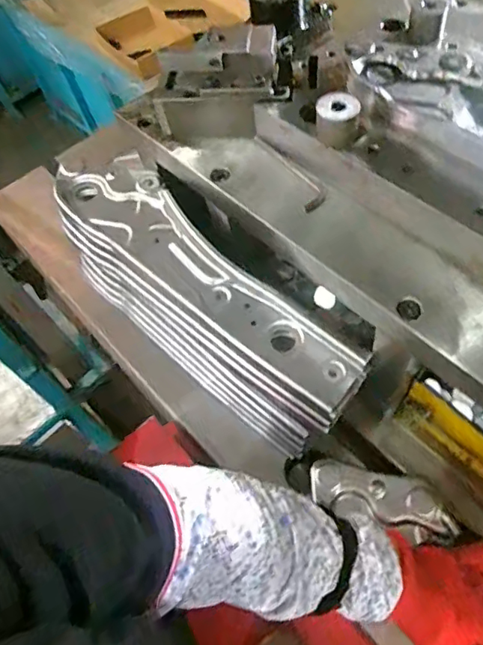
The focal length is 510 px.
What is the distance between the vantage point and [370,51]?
50.5 centimetres

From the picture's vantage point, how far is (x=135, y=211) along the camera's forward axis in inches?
24.46

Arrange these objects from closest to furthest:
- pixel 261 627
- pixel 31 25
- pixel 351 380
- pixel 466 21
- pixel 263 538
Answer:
pixel 263 538 → pixel 351 380 → pixel 261 627 → pixel 466 21 → pixel 31 25

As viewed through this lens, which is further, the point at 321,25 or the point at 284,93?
the point at 321,25

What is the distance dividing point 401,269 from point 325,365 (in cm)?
12.3

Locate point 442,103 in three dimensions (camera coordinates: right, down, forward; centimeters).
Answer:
(19.4, -21.1, 45.5)

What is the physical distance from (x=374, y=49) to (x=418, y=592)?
519 mm

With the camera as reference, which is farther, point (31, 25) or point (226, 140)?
point (31, 25)

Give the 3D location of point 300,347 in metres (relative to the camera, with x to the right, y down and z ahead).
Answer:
(0.062, 0.023, 0.532)

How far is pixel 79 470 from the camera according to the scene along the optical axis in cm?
31.4

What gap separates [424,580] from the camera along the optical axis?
1.515 feet

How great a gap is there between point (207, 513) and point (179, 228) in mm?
345

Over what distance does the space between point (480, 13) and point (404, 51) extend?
0.25m

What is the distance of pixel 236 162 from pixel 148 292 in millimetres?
183

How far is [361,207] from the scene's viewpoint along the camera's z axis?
0.49m

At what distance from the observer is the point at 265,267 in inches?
26.46

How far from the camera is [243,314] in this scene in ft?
1.82

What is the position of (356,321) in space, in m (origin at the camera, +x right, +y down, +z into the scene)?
(0.139, -0.003, 0.610)

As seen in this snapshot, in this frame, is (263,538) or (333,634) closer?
(263,538)

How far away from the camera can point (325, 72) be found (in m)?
0.55

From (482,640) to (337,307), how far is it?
1.123ft

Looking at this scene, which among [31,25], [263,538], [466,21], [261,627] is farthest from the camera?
[31,25]

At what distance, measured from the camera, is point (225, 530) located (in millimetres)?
366
